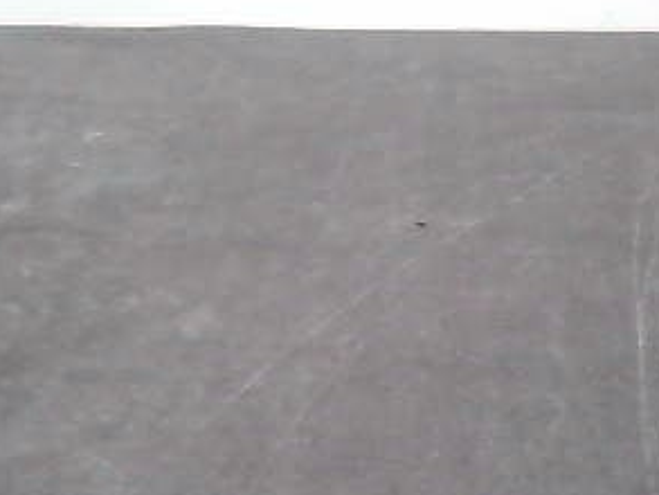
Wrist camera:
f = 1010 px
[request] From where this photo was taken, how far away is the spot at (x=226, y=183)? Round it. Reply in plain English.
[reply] It's about 49cm away.
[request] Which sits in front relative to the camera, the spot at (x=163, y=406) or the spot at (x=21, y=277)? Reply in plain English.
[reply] The closer one is the spot at (x=163, y=406).
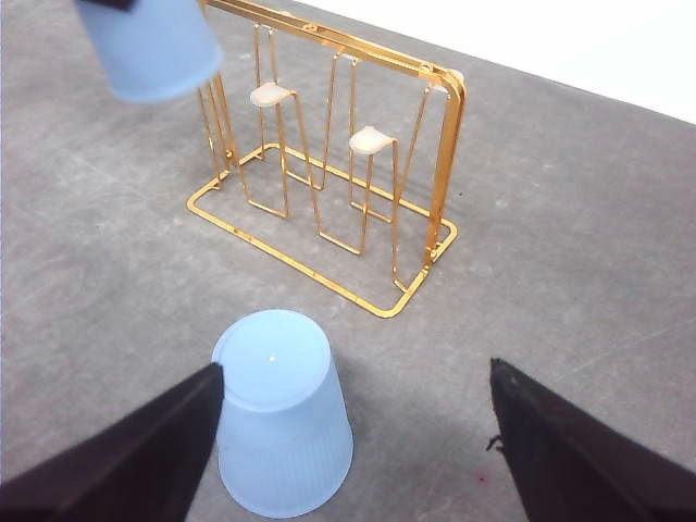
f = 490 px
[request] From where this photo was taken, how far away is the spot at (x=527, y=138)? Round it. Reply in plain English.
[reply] It's about 56cm away.
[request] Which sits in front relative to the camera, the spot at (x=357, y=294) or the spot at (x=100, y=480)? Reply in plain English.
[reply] The closer one is the spot at (x=100, y=480).
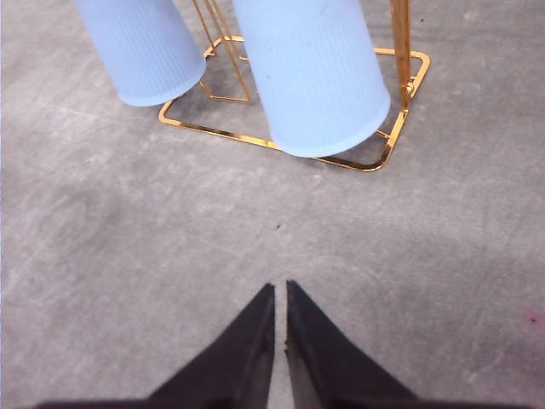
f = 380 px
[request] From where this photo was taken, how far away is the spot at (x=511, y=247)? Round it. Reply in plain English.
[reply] It's about 22cm away.
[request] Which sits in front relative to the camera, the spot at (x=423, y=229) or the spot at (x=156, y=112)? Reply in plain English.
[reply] The closer one is the spot at (x=423, y=229).
